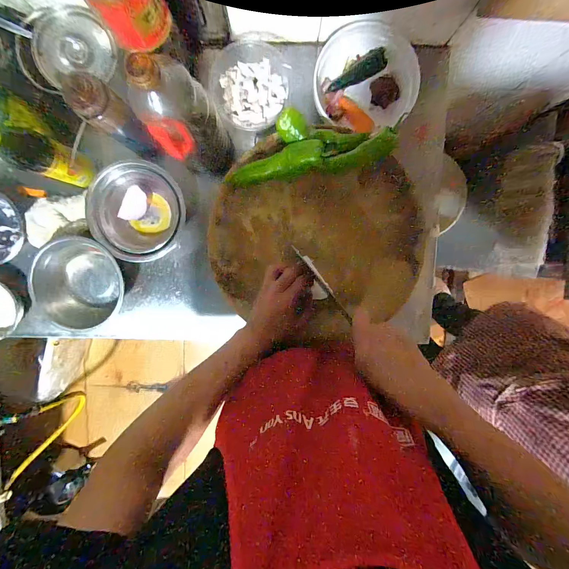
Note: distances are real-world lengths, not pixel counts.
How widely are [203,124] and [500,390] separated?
0.789m

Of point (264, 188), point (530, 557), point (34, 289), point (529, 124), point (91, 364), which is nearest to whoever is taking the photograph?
point (530, 557)

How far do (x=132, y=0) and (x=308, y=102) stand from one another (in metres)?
0.326

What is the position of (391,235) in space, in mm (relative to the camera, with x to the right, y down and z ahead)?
(193, -89, 533)

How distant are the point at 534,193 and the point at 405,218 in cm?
59.3

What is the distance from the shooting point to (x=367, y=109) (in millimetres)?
585

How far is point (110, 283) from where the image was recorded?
652mm

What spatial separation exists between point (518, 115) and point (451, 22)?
42.8 centimetres

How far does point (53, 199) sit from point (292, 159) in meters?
0.487

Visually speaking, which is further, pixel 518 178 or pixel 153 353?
pixel 153 353

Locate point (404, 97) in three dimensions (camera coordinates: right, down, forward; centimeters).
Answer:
(22.7, -35.4, 55.6)

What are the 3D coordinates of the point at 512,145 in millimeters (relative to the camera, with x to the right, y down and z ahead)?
(684, -418, 884)

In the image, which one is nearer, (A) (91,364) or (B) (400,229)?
(B) (400,229)

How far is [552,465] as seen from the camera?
0.502 metres

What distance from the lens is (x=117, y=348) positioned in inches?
63.44

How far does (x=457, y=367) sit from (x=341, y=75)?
80.3cm

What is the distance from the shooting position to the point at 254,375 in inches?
18.02

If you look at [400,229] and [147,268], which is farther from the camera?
[147,268]

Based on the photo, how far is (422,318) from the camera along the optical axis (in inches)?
25.52

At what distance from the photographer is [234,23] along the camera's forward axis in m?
0.565

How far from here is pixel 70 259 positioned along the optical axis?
0.623 m

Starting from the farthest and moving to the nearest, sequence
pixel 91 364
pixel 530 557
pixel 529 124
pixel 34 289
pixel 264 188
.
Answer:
pixel 91 364
pixel 529 124
pixel 34 289
pixel 264 188
pixel 530 557

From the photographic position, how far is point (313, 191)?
51.2cm
